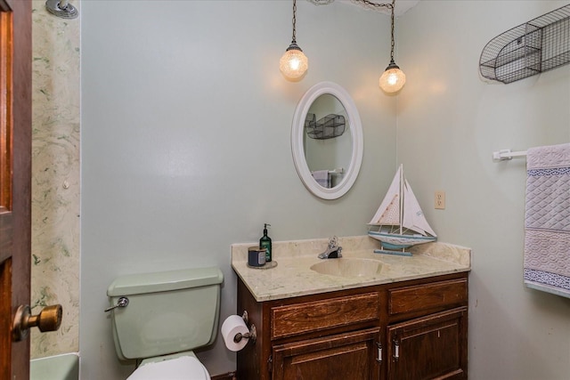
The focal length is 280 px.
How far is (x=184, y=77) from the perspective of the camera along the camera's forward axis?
5.14 feet

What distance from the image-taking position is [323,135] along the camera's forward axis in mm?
1873

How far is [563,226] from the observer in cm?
113

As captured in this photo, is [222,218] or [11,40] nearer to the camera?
[11,40]

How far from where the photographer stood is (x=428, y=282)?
146 cm

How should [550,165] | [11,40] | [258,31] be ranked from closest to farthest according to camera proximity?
[11,40]
[550,165]
[258,31]

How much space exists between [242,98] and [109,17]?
2.50 feet

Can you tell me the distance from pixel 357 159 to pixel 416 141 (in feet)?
1.37

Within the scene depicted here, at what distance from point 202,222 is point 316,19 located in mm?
1499

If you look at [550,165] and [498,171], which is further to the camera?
[498,171]

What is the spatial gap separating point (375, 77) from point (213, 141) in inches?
49.7

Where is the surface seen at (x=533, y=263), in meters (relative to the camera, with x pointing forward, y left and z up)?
(1.22, -1.08, -0.32)

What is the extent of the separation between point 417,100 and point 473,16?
0.52m

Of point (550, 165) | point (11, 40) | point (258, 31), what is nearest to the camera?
point (11, 40)

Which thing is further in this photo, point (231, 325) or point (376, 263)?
point (376, 263)

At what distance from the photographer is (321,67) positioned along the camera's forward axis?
187 cm

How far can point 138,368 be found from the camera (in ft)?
4.06

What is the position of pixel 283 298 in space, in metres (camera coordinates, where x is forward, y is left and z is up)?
(1.17, 0.01, -0.45)

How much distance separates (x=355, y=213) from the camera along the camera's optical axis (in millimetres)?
1961

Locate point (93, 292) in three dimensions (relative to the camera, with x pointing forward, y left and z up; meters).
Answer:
(1.41, 0.96, -0.51)

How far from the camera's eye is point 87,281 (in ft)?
4.59

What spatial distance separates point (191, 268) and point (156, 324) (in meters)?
0.32

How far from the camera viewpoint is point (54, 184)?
4.43ft
